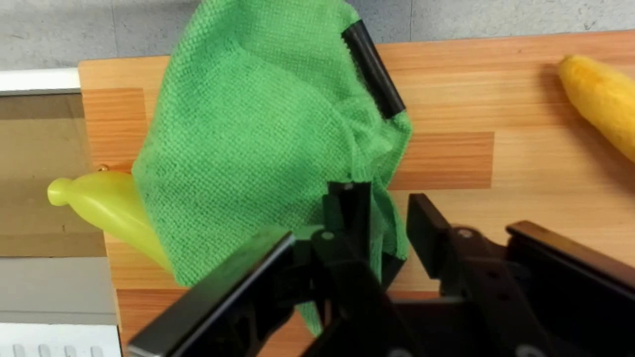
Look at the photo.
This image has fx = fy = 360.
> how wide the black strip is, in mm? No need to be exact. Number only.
11
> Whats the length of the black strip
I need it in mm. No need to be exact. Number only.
48
